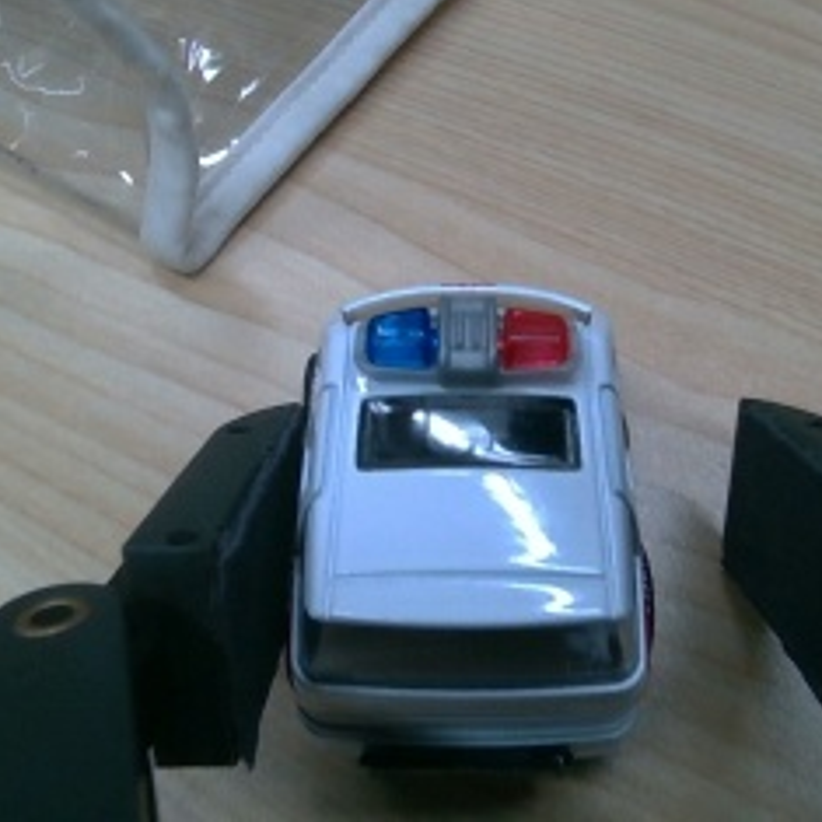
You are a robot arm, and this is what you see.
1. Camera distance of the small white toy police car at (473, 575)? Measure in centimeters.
7.3 centimeters.
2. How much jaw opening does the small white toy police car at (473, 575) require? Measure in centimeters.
3.4 centimeters.
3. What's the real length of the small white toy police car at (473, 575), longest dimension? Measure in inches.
1.9 inches.
